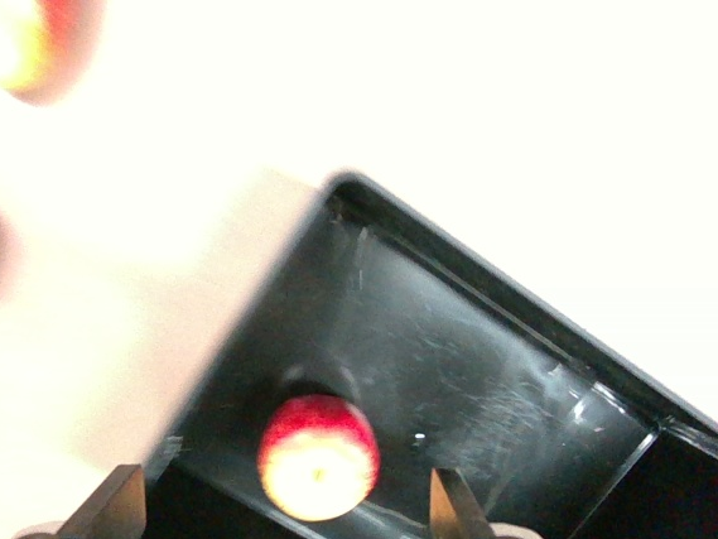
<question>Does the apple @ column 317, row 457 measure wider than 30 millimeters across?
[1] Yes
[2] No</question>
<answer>[1] Yes</answer>
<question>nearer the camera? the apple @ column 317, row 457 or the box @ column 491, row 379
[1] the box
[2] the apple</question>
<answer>[2] the apple</answer>
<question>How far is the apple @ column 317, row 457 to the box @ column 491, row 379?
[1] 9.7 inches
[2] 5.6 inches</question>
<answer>[2] 5.6 inches</answer>
